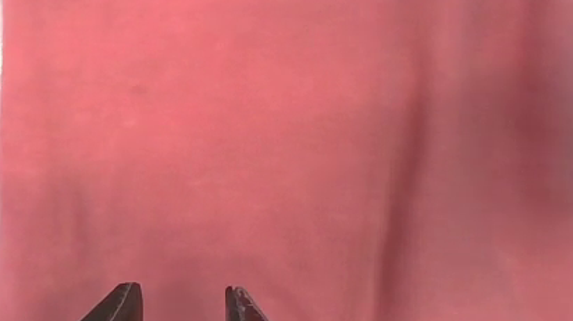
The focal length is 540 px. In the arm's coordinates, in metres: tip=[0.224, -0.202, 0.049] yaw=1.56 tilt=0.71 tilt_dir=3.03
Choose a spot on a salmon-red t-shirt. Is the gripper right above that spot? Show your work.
Salmon-red t-shirt: at (324, 91)
Going straight down, the gripper lands at: (176, 262)
Gap right in the picture ≈ 0.050 m
Gap up in the picture ≈ 0.060 m
Picture right, in the arm's axes = (cos(yaw), sin(yaw)) = (cos(1.56), sin(1.56)) = (0.011, 1.000)
Picture up, in the arm's axes = (-sin(yaw), cos(yaw)) = (-1.000, 0.011)
Move = gap right × picture right + gap up × picture up = 0.050 × (0.011, 1.000) + 0.060 × (-1.000, 0.011) = (-0.059, 0.051) m
Goal = tip + move = (0.224, -0.202) + (-0.059, 0.051) = (0.165, -0.151) m
Distance to move = √((-0.059)² + 0.051²) = 0.078 m
Lined up (within 0.02 m)? 0.078 ≥ 0.02, so no
